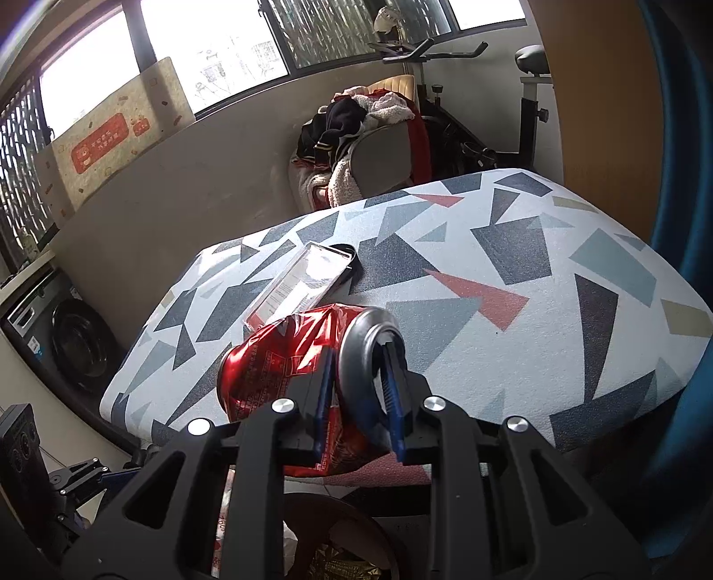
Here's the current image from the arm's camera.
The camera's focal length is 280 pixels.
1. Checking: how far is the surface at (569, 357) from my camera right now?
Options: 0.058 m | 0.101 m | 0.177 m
0.177 m
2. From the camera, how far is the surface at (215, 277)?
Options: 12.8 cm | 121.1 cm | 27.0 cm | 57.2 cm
57.2 cm
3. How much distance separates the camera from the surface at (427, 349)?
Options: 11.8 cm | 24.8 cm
24.8 cm
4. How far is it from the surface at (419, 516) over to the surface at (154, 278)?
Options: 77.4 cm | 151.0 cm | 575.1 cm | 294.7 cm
151.0 cm
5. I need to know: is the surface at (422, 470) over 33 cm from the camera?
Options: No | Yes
No
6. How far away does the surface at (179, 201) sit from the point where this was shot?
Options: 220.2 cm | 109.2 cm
109.2 cm
